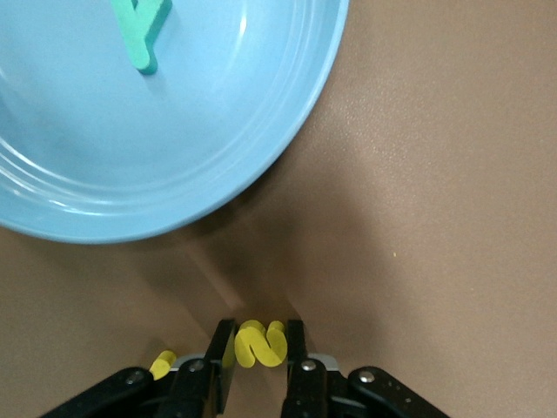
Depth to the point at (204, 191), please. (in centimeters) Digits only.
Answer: 13.2
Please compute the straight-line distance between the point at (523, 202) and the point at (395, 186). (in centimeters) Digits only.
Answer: 5.4
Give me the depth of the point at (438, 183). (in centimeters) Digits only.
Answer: 14.3
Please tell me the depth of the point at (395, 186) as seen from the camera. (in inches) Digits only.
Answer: 5.7
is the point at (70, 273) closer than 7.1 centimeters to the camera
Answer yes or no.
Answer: no
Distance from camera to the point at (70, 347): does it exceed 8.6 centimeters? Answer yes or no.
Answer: yes
